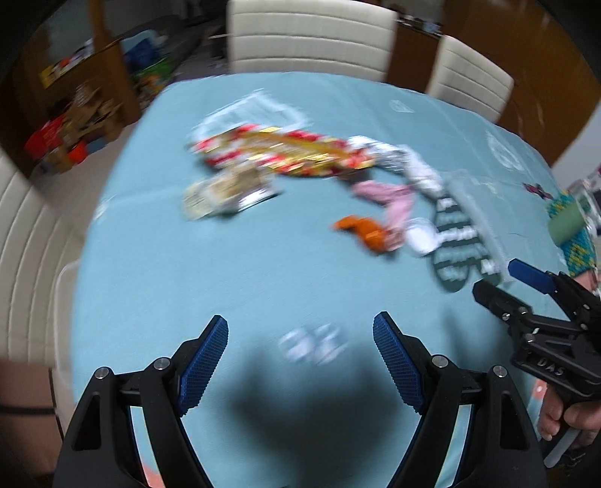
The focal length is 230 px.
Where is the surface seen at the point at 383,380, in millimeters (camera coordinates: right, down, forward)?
(71, 108, 167)

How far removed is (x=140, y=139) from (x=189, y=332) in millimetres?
306

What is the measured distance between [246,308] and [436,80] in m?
0.808

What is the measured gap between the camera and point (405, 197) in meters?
0.211

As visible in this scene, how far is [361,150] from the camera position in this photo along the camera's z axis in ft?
0.782

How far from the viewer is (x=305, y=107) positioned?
31.0 centimetres

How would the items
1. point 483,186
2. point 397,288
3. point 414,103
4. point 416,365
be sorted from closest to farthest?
1. point 416,365
2. point 397,288
3. point 483,186
4. point 414,103

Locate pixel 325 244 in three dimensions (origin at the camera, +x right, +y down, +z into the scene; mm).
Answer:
(23, -9, 214)

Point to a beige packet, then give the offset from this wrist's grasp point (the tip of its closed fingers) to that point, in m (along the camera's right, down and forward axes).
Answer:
(225, 193), offset (-0.068, -0.090, 0.067)

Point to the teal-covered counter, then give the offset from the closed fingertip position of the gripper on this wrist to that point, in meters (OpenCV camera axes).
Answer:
(225, 270), offset (-0.066, -0.021, 0.064)

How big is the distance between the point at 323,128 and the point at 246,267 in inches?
8.77

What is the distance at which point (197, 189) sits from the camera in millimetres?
204

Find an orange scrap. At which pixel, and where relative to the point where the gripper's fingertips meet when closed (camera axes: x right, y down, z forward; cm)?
(364, 231), offset (5.8, -5.6, 7.3)

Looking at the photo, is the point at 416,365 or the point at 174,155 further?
the point at 174,155

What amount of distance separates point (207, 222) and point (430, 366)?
214mm

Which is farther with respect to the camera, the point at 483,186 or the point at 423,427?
the point at 483,186

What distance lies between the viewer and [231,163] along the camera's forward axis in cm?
20.4

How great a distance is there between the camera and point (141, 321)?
16.7 cm

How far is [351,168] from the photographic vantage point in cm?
23.6

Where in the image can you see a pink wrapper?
(391, 197)

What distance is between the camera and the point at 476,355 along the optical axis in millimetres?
178

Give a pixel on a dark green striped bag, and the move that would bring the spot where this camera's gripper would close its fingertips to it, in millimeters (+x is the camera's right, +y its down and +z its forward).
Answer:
(458, 248), offset (189, -43, 99)

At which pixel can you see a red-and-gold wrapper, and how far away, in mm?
[286, 154], 243 mm
